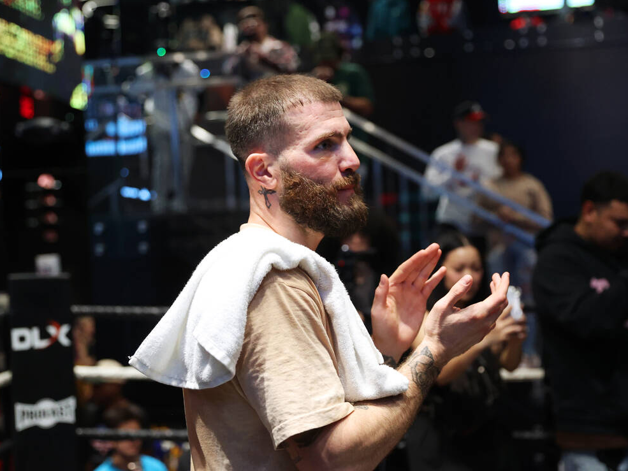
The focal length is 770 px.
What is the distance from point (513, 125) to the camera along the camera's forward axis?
918cm

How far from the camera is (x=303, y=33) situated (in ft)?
28.4

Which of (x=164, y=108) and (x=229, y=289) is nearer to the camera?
(x=229, y=289)

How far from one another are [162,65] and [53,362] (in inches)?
167

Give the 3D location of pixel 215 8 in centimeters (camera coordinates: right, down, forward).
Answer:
(-126, -292, 991)

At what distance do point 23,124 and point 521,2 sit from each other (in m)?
6.45

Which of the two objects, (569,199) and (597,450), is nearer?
(597,450)

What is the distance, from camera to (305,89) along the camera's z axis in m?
1.64

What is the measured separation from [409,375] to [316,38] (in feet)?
26.2

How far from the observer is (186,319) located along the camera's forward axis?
1596 mm

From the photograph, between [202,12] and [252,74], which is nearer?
[252,74]

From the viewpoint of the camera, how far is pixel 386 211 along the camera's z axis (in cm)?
767

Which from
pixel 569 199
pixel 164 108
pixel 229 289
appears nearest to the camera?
pixel 229 289

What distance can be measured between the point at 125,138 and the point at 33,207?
3036mm

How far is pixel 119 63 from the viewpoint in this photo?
7.10 metres

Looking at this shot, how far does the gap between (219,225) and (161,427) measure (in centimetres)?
220

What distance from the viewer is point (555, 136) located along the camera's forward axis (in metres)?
9.03

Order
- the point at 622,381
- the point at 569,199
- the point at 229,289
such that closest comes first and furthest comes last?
1. the point at 229,289
2. the point at 622,381
3. the point at 569,199

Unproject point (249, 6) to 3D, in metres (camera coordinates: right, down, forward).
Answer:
(-0.77, -2.74, 9.23)

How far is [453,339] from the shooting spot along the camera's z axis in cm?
161

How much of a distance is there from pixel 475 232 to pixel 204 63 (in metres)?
2.84

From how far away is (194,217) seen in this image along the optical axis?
22.2 ft

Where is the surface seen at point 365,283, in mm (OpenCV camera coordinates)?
(223, 210, 3339)
